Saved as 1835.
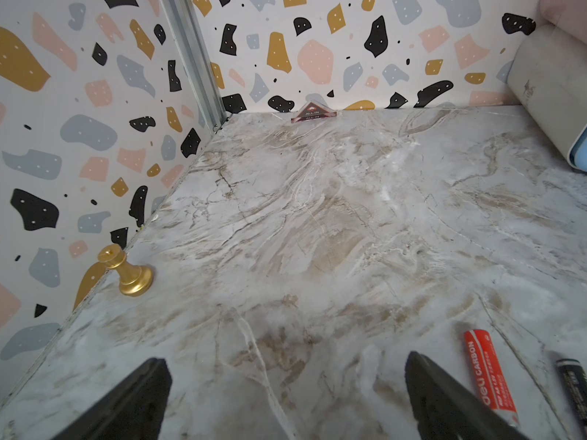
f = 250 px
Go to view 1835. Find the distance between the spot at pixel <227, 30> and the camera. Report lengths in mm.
About 398 mm from the camera.

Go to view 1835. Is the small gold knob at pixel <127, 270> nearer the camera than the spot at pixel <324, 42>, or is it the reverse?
Closer: the small gold knob at pixel <127, 270>

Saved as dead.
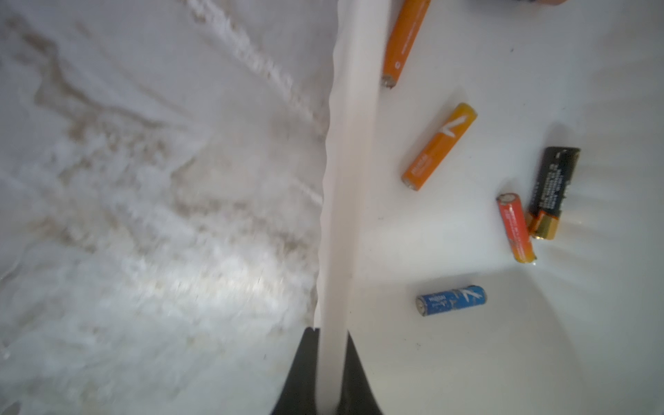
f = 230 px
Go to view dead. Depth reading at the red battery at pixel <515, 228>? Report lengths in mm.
Around 139 mm.

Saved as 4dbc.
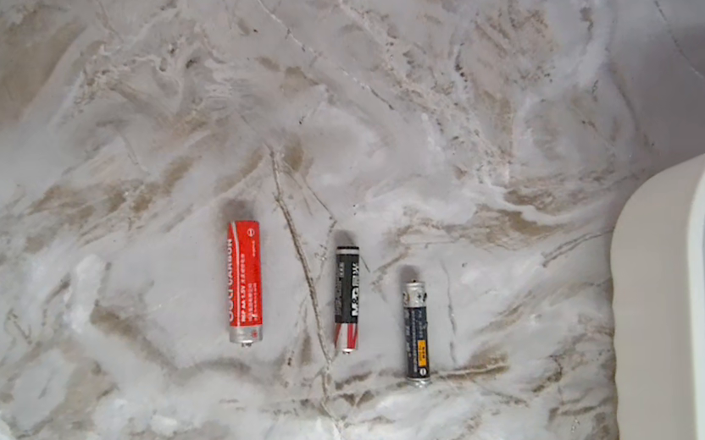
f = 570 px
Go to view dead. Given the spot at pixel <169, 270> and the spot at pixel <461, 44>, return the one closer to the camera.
Pretty sure it's the spot at pixel <461, 44>.

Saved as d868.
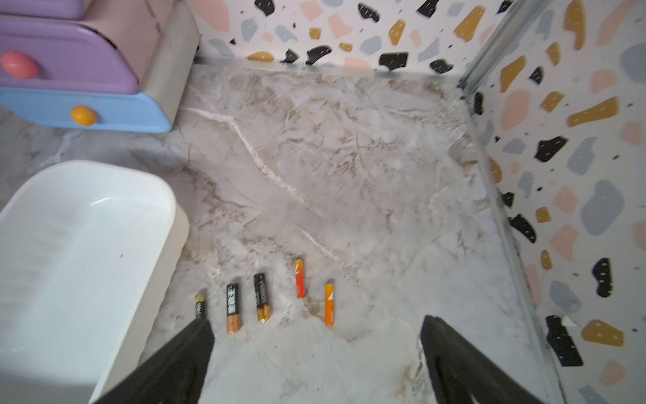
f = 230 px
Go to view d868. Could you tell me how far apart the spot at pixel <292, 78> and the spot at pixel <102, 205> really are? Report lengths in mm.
Looks like 339 mm.

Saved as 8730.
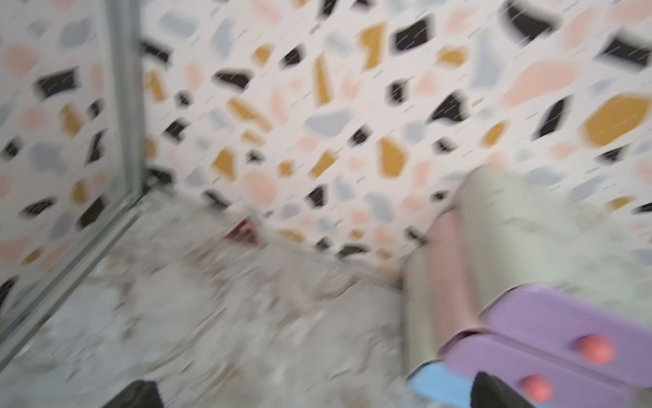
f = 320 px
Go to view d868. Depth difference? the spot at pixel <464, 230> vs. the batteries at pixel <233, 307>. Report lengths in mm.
I'd say 72 mm.

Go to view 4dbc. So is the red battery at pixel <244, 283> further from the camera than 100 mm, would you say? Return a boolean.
true

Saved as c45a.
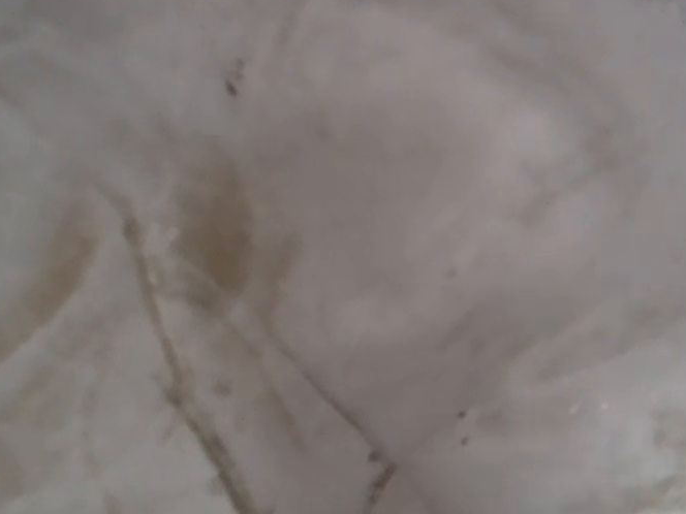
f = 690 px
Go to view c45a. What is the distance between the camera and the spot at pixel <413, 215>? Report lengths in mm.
The depth is 76 mm.

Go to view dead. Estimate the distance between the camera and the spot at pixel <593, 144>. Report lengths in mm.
131 mm.

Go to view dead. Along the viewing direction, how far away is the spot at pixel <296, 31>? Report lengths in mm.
It's 123 mm away.

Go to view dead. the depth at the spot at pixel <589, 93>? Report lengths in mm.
About 127 mm from the camera.

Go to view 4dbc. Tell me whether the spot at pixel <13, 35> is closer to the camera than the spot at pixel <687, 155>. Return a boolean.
true

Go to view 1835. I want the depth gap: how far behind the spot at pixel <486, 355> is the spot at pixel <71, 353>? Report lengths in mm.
by 45 mm

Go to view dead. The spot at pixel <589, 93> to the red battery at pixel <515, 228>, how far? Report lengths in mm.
It's about 77 mm.

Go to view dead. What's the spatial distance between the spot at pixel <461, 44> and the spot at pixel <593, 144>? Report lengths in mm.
Around 95 mm.

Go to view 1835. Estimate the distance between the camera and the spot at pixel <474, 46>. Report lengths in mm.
Roughly 350 mm.

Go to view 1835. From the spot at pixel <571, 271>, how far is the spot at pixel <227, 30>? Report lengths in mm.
Estimated: 491 mm.

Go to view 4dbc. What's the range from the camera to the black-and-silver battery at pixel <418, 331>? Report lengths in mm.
Close to 246 mm.

